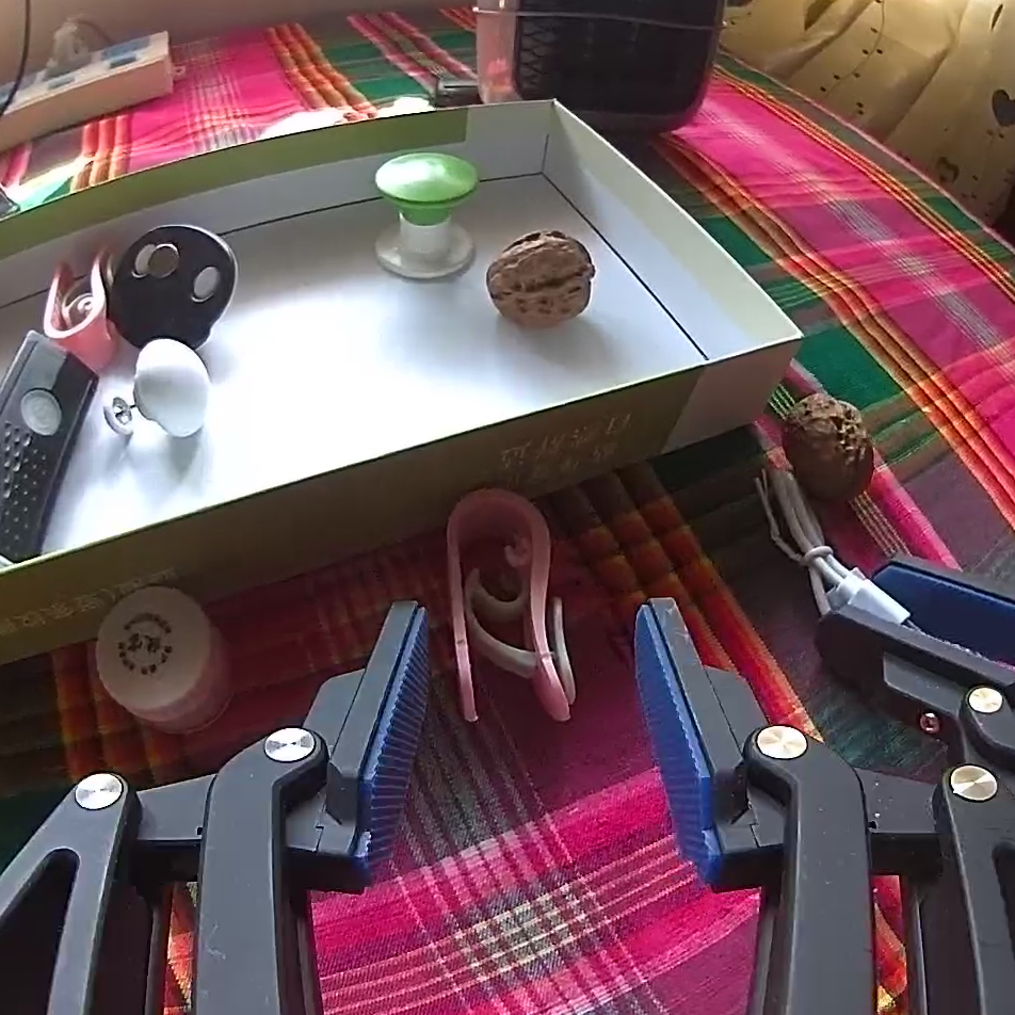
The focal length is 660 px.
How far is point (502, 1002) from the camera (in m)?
0.090
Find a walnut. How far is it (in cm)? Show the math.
Position in the image: (540, 279)
Edge pixels: (493, 304), (590, 256)
Apparent size = √((590 - 493)² + (304 - 256)²) = 108 px
Actual size ≈ 3.2 cm
Distance from the camera = focal length × actual size / apparent size = 660 × 3.2 / 108 = 19.6 cm
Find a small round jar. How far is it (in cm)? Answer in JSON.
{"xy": [150, 641], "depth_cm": 10.7}
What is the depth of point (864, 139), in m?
0.373
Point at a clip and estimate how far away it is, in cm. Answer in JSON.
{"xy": [502, 599], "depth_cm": 13.6}
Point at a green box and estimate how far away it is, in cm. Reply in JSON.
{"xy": [318, 516], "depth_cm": 12.3}
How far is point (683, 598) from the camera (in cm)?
14.9
